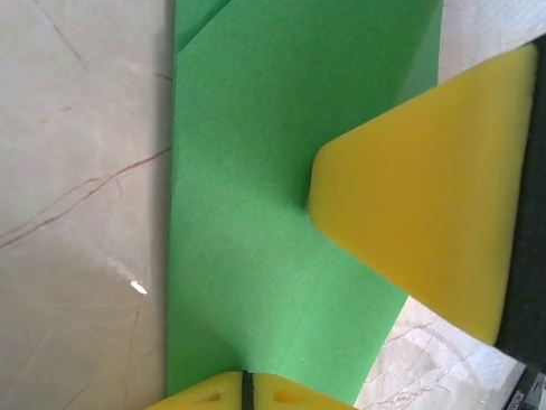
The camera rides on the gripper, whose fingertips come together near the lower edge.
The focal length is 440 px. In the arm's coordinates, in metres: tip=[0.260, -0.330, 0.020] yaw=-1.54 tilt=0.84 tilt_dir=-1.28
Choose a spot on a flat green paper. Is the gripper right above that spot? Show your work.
Flat green paper: pixel (273, 162)
Going straight down, the gripper lands at: (239, 393)
Offset right in the image ≈ 0.008 m
Offset up in the image ≈ 0.049 m
Image right, in the arm's axes = (cos(yaw), sin(yaw)) = (cos(-1.54), sin(-1.54)) = (0.031, -1.000)
Image up, in the arm's axes = (-sin(yaw), cos(yaw)) = (1.000, 0.031)
Move = offset right * image right + offset up * image up = 0.008 * (0.031, -1.000) + 0.049 * (1.000, 0.031) = (0.049, -0.006) m
Goal = tip + move = (0.260, -0.330) + (0.049, -0.006) = (0.309, -0.336) m
Distance to move = sqrt(0.049^2 + (-0.006)^2) = 0.049 m
Lined up (within 0.02 m)? 0.049 >= 0.02, so no
